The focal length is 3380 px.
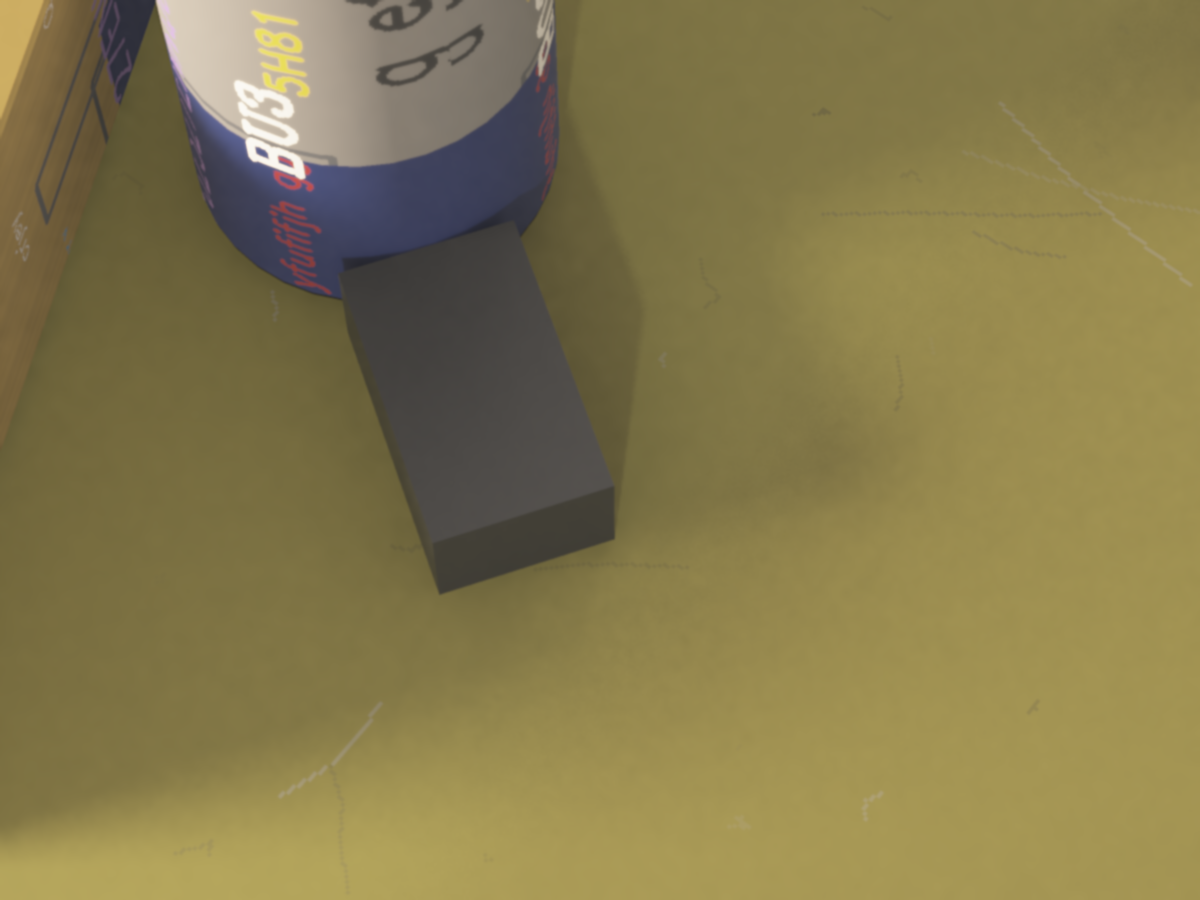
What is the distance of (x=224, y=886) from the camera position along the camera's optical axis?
1.828ft

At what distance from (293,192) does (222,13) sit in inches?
2.01

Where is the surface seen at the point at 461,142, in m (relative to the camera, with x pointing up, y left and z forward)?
(0.051, 0.023, 0.558)

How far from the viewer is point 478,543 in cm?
56.5

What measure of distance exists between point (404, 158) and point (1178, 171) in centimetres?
14.9

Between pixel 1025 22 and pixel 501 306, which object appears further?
pixel 1025 22

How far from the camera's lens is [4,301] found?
0.571m

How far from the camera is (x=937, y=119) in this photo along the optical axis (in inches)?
24.34

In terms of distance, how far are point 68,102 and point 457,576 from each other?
106mm

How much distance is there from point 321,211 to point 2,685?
0.097m

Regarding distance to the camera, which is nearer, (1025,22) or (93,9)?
(93,9)

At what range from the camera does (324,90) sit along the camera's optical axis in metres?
0.533

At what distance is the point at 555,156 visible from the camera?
606 millimetres

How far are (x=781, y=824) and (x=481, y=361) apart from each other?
0.093m

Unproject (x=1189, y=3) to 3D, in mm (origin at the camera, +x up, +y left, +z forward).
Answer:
(83, -110, 628)

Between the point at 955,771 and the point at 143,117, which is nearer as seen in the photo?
the point at 955,771

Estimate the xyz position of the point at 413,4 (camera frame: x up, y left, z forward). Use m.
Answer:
(0.068, 0.028, 0.515)

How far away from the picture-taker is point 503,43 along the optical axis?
0.543m

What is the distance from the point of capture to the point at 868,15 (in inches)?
24.72

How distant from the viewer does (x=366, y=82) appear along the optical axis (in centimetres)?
53.1

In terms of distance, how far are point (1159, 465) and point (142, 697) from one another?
180mm
